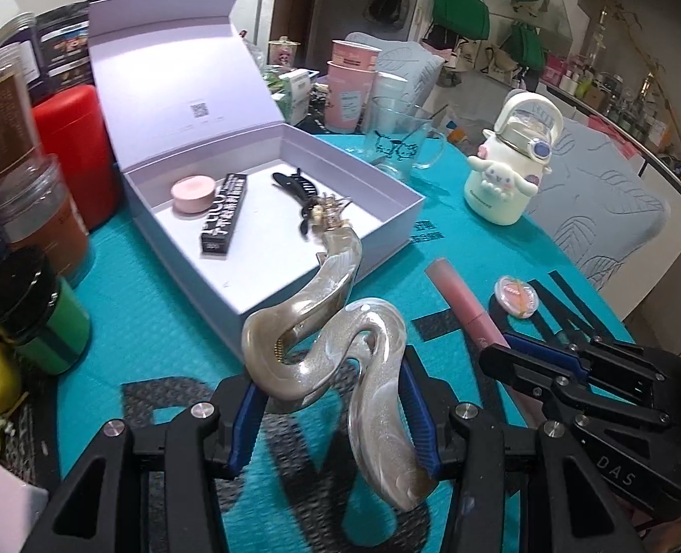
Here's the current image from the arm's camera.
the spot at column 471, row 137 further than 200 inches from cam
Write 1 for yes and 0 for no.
0
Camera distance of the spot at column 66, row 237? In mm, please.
188 millimeters
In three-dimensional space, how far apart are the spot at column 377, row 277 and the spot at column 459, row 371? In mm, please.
114 millimeters
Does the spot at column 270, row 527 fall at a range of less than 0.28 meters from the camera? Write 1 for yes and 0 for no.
1
